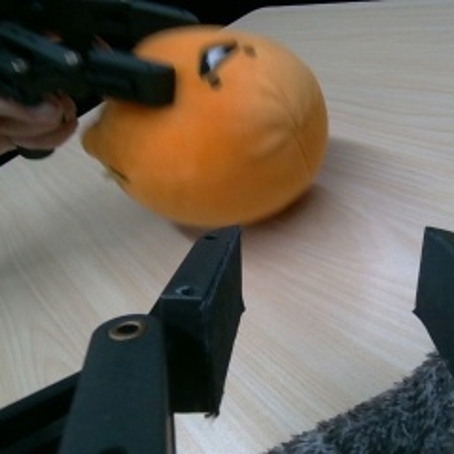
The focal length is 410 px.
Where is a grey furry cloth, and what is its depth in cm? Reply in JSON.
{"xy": [417, 419], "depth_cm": 12.5}
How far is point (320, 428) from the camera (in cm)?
12.9
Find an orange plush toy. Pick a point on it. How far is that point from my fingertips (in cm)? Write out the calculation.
Where the fingertips would meet: at (323, 250), depth ~ 11.2 cm
Orange plush toy: at (214, 156), depth ~ 21.1 cm
Ahead = object depth - fingertip depth = 21.1 - 11.2 = 9.9 cm
Right of the fingertips ~ -4.8 cm
Down from the fingertips ~ -4.3 cm
Total distance = sqrt(ahead**2 + right**2 + down**2) = sqrt(9.9**2 + (-4.8)**2 + (-4.3)**2) = 11.8 cm
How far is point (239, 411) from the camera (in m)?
0.186
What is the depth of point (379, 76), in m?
0.380
